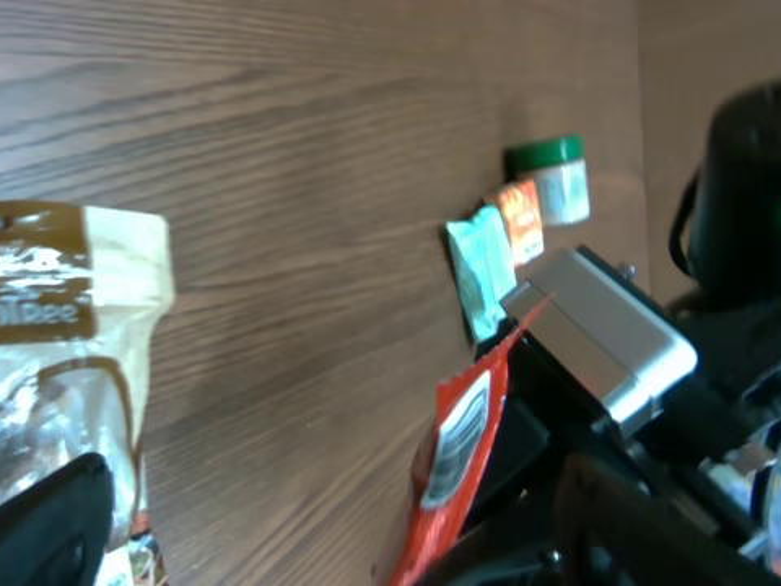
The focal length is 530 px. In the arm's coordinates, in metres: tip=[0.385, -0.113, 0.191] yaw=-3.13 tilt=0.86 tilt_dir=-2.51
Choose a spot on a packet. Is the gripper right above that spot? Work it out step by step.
Packet: at (479, 244)
Spot straight below the gripper: (42, 370)
Error right in the picture ≈ 0.356 m
Error up in the picture ≈ 0.077 m
Picture right, in the arm's axes = (cos(yaw), sin(yaw)) = (cos(-3.13), sin(-3.13)) = (-1.000, -0.012)
Picture up, in the arm's axes = (-sin(yaw), cos(yaw)) = (0.012, -1.000)
Move = error right · picture right + error up · picture up = 0.356 · (-1.000, -0.012) + 0.077 · (0.012, -1.000) = (-0.355, -0.081) m
Target = tip + move = (0.385, -0.113) + (-0.355, -0.081) = (0.030, -0.194) m
Length of the move = √((-0.355)² + (-0.081)²) = 0.364 m
Lined up (within 0.02 m)? 0.364 ≥ 0.02, so no
